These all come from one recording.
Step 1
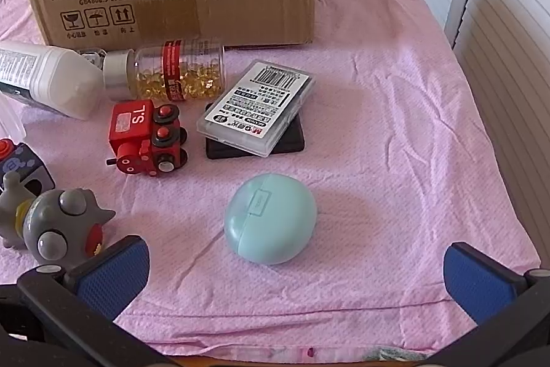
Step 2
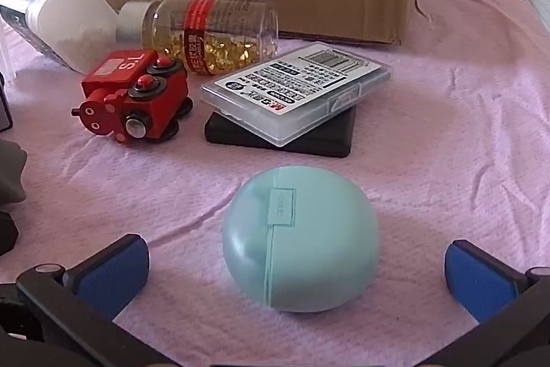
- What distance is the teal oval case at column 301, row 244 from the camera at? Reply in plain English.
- 121 mm.
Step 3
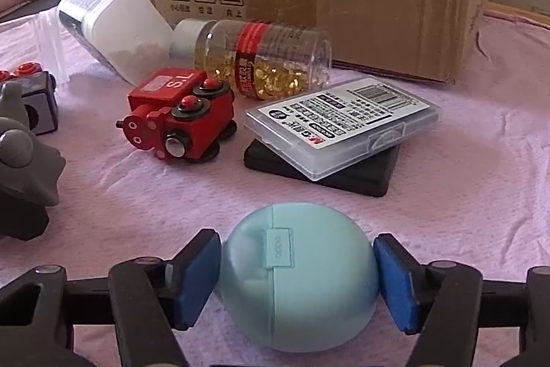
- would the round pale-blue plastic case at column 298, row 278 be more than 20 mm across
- Yes.
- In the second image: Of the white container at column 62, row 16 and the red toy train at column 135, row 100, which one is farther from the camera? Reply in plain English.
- It's the white container.
